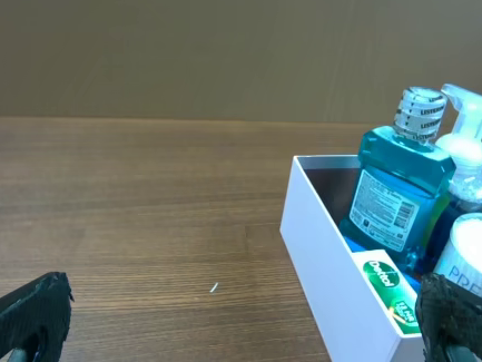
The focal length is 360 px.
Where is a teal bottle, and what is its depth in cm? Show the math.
Position in the image: (406, 166)
Edges: (358, 158), (445, 190)
Size in pixels = sqrt((445 - 358)^2 + (190 - 158)^2) = 93 px
True size: about 7.4 cm
Distance from the camera = focal length * true size / size in pixels = 360 * 7.4 / 93 = 28.6 cm
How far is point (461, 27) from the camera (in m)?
0.610
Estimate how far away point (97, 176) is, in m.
0.447
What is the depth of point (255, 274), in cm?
33.2
